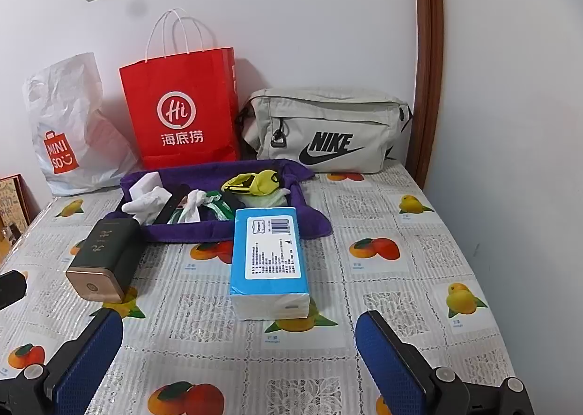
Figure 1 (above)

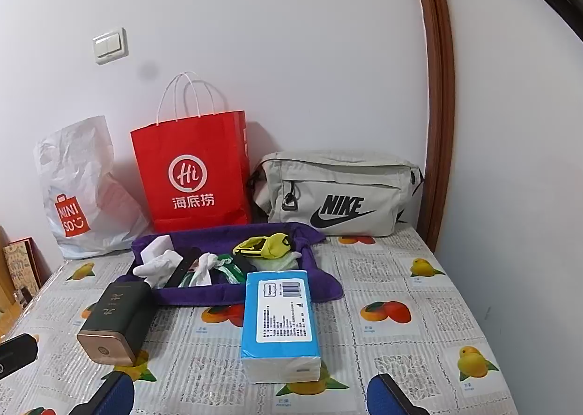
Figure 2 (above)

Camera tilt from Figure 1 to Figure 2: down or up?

Up.

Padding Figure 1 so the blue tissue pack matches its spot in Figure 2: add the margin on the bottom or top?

Top.

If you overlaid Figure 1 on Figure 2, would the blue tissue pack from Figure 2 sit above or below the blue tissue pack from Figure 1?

Below.

